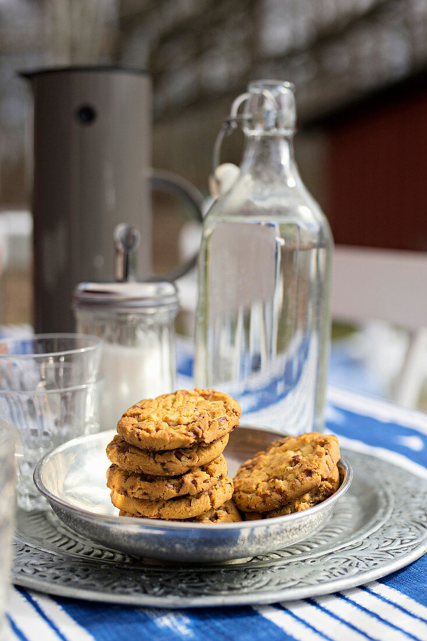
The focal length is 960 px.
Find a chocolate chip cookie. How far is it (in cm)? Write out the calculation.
Pixel: (210, 515)
Endpoints: (120, 515), (239, 514)
Span in pixels = sqrt((239 - 120)^2 + (515 - 514)^2) = 119 px
Actual span ≈ 7.1 cm
Distance = focal length * actual span / span in pixels = 960 * 7.1 / 119 = 57.3 cm
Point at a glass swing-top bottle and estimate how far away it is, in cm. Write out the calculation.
Pixel: (266, 275)
Endpoints: (261, 83), (268, 426)
Span in pixels = sqrt((268 - 261)^2 + (426 - 83)^2) = 343 px
Actual span ≈ 26.9 cm
Distance = focal length * actual span / span in pixels = 960 * 26.9 / 343 = 75.3 cm
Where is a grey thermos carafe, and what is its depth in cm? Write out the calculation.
Pixel: (88, 180)
Endpoints: (67, 330), (106, 69)
Span in pixels = sqrt((106 - 67)^2 + (330 - 69)^2) = 264 px
Actual span ≈ 24.8 cm
Distance = focal length * actual span / span in pixels = 960 * 24.8 / 264 = 90.2 cm
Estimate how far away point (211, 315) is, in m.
0.771
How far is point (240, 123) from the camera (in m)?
0.754
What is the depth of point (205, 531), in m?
0.530
